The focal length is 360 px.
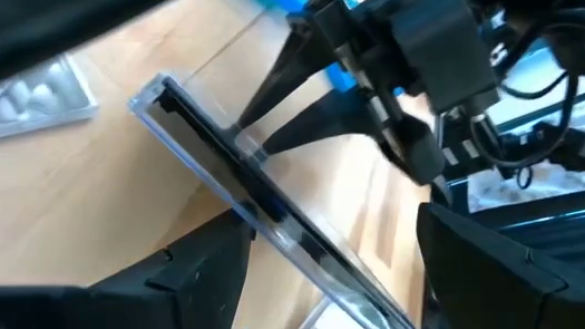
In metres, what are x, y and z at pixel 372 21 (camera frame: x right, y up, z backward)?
(0.043, 0.077, -0.191)

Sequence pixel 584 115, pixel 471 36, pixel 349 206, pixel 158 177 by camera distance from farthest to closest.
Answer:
pixel 584 115 → pixel 349 206 → pixel 158 177 → pixel 471 36

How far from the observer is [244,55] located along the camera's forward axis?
269mm

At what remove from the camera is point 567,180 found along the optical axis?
4.906 feet

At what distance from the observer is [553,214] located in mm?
1494

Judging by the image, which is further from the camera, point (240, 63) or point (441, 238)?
point (240, 63)

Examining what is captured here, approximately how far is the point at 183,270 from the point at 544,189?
1872mm

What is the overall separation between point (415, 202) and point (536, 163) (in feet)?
1.159

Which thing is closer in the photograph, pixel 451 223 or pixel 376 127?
pixel 451 223

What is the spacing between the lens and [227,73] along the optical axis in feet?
0.815

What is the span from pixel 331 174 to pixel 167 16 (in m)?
0.166

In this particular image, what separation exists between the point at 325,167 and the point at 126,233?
0.169 m

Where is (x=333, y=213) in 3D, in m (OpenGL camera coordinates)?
(0.032, -0.038, -0.282)

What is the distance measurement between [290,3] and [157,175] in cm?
20.7

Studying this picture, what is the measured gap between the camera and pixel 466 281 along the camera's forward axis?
3.08 inches

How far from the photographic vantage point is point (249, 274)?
20.4 cm

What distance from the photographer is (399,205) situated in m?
0.369

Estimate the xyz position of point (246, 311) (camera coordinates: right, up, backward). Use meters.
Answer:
(-0.024, -0.079, -0.195)

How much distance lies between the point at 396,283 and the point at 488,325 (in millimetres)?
257

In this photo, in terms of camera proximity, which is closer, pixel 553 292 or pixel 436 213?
pixel 553 292

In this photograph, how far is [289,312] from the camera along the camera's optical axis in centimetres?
21.6

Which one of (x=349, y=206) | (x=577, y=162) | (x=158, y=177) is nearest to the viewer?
(x=158, y=177)

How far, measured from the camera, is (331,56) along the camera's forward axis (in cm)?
20.9
